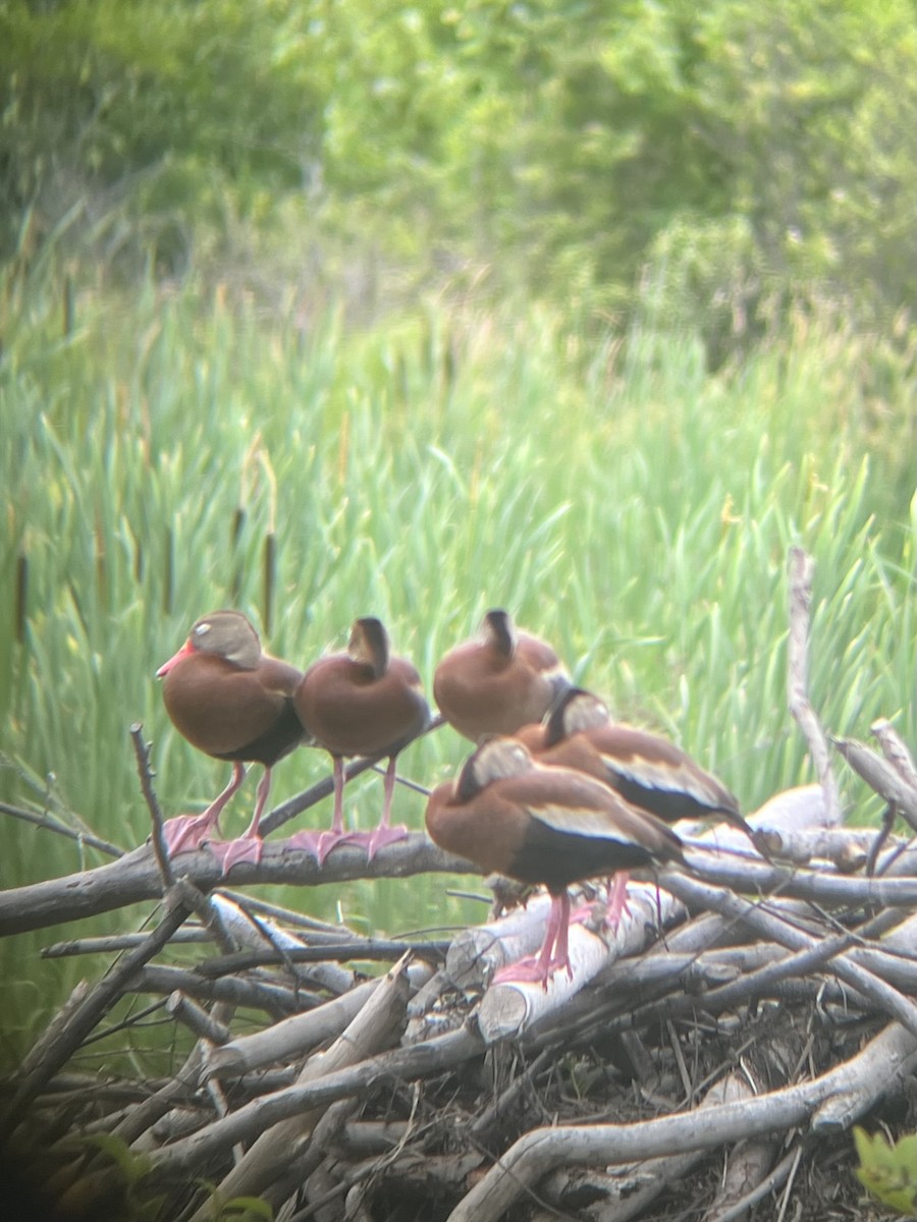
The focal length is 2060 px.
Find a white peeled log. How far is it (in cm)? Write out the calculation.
Location: (585, 963)
Edges: (482, 1032), (670, 897)
Size in pixels = sqrt((670 - 482)**2 + (1032 - 897)**2) = 231 px
Actual size ~ 27.5 cm
Depth = focal length * actual size / size in pixels = 2060 * 27.5 / 231 = 245.2 cm
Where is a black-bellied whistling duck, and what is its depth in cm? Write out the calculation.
Location: (230, 721)
Edges: (227, 870), (230, 611)
Size in pixels = sqrt((230 - 227)**2 + (870 - 611)**2) = 259 px
Actual size ~ 29.6 cm
Depth = focal length * actual size / size in pixels = 2060 * 29.6 / 259 = 235.4 cm
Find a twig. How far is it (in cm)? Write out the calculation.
Location: (314, 1098)
Edges: (151, 1171), (478, 1037)
Size in pixels = sqrt((478 - 151)**2 + (1171 - 1037)**2) = 353 px
Actual size ~ 39.8 cm
Depth = focal length * actual size / size in pixels = 2060 * 39.8 / 353 = 232.3 cm
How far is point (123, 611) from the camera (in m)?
3.421
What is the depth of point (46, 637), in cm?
338.6
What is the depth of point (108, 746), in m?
3.407
